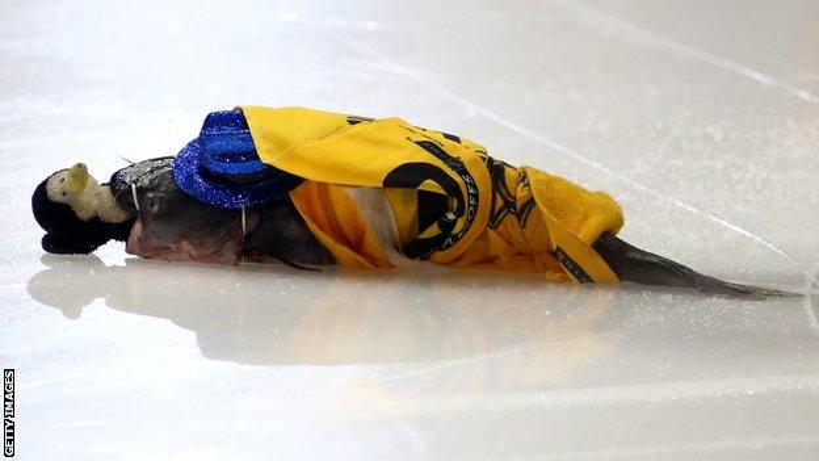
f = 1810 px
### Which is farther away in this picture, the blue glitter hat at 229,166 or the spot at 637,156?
the spot at 637,156

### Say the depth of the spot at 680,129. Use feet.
~8.5 feet

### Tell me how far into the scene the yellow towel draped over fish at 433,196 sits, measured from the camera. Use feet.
~6.8 feet

